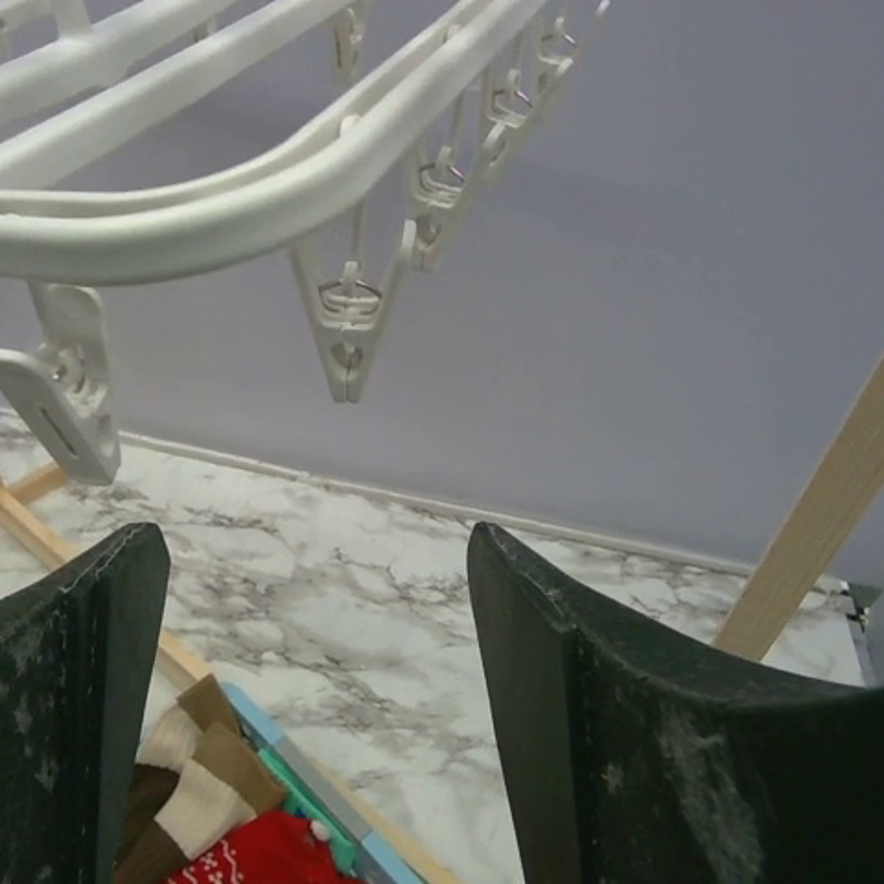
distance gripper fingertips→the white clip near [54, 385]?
approx. 7.5 centimetres
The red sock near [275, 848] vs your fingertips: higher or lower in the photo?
lower
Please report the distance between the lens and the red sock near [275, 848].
approx. 42.9 centimetres
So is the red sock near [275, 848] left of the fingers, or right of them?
left
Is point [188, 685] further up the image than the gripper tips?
no
